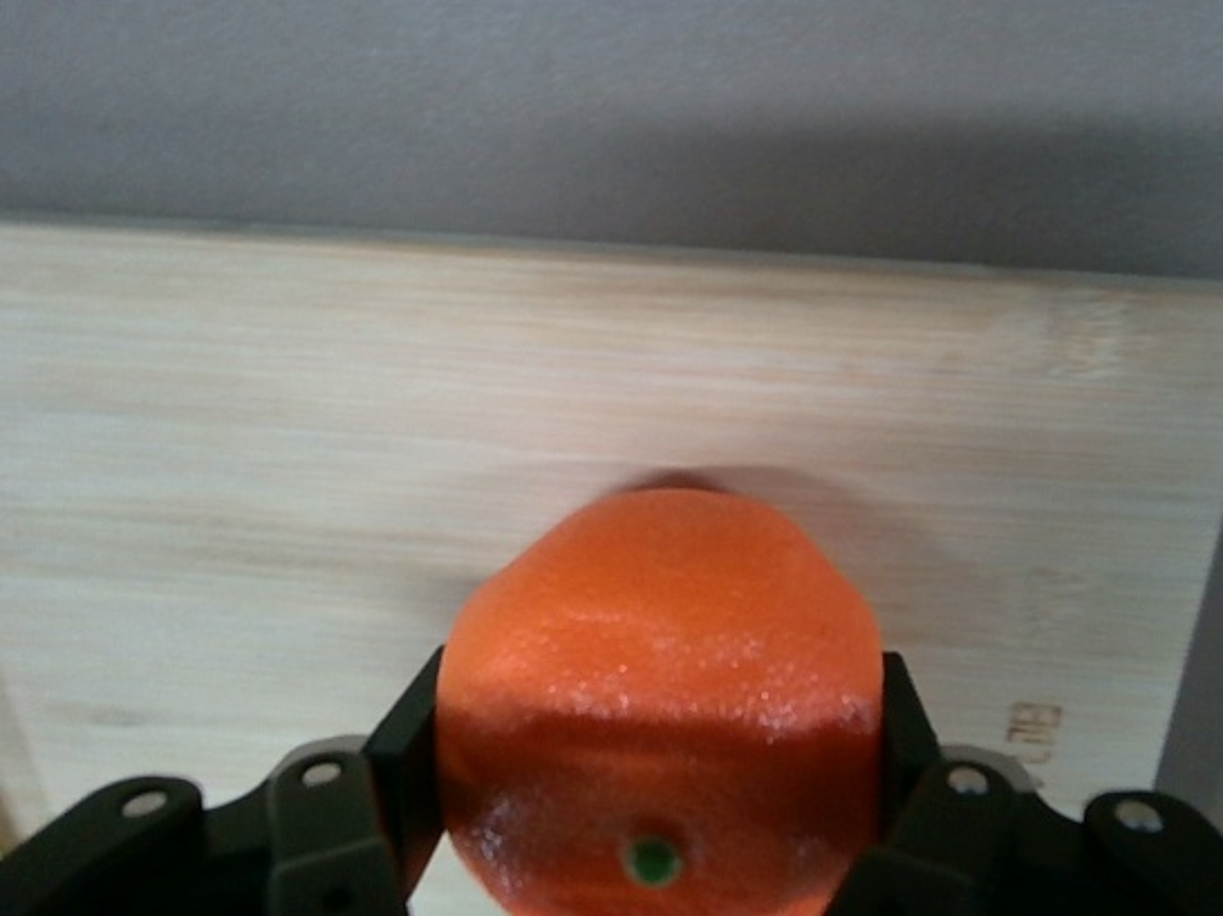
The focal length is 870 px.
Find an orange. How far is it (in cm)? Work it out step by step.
Location: (659, 704)
Edges: (435, 700), (881, 700)
Apparent span = 881 - 435 = 446 px
Real span ≈ 6.6 cm
Depth = focal length · real span / apparent span = 870 · 6.6 / 446 = 12.9 cm
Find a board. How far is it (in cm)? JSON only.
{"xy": [334, 399], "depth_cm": 16.1}
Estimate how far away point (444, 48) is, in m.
0.15
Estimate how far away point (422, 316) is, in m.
0.15
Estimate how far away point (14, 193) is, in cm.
16.6
